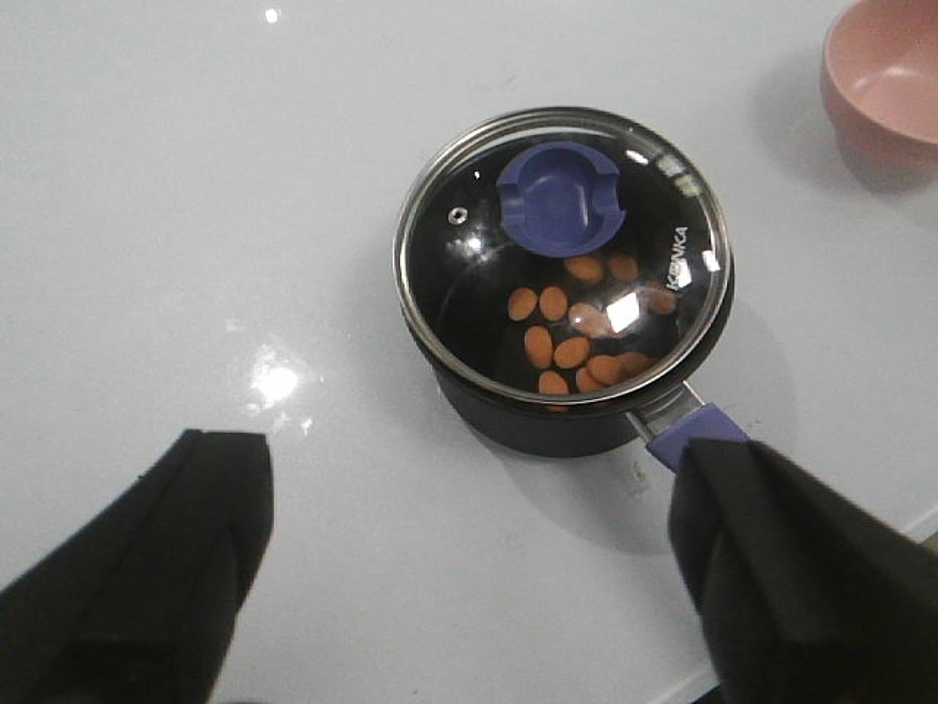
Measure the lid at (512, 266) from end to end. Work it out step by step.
Actual span ≈ 17.0 cm
Opposite edges: (398, 290), (723, 222)
Span in the image = √((723 - 398)² + (290 - 222)²) = 332 px
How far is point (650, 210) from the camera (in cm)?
37.6
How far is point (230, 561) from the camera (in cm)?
8.8
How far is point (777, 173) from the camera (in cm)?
49.1
